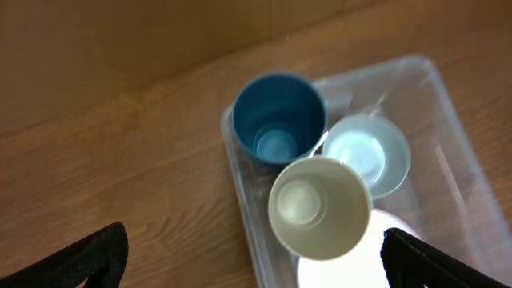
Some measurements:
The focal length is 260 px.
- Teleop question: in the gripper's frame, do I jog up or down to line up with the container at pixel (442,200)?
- down
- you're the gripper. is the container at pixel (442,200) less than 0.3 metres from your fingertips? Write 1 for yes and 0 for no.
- 0
